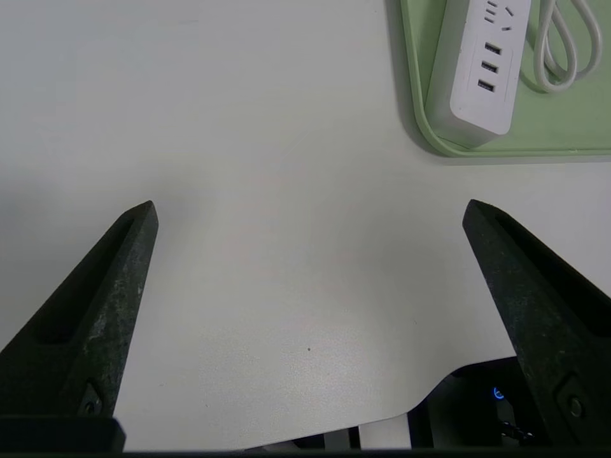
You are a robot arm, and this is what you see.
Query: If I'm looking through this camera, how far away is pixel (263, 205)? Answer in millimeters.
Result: The camera sees pixel (263, 205) at a depth of 259 mm.
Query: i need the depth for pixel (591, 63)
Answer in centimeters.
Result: Pixel (591, 63) is at a depth of 33.1 cm.
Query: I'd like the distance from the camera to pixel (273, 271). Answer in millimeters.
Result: The range from the camera to pixel (273, 271) is 256 mm.
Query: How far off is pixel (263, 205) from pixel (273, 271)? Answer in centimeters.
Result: Between pixel (273, 271) and pixel (263, 205), the distance is 4.2 cm.
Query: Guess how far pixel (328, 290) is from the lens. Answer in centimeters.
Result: The distance from the camera to pixel (328, 290) is 26.6 cm.
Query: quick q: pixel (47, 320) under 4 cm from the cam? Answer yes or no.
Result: no
